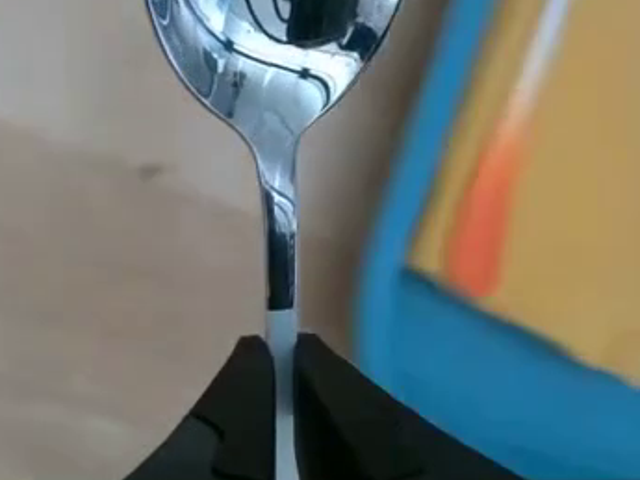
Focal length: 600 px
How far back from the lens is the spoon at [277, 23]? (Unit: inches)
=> 3.7 in
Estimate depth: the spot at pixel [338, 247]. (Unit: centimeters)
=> 18.7 cm
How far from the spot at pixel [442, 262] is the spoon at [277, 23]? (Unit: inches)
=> 4.1 in
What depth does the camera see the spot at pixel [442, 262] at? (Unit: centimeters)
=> 18.1 cm
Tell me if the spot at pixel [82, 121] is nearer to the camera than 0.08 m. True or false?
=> false
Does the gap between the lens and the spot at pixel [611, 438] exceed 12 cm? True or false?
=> true
